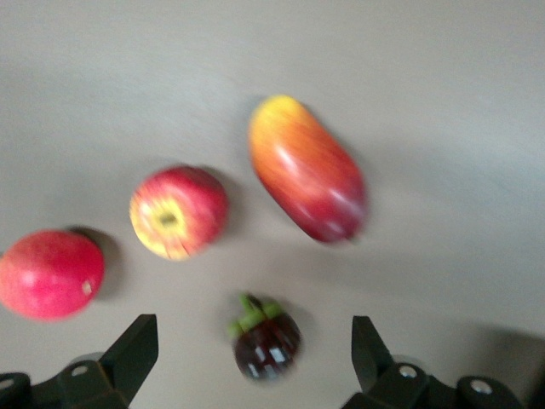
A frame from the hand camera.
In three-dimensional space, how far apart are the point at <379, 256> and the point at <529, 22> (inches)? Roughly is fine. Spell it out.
Eight inches.
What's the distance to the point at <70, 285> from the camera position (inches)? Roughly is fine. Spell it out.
Ten inches.
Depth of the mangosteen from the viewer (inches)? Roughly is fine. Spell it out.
Eleven inches.
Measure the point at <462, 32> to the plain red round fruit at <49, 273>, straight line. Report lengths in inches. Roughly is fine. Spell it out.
Fifteen inches.
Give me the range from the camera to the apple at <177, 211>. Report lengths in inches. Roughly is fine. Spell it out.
Nine inches.
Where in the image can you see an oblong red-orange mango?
<306, 181>
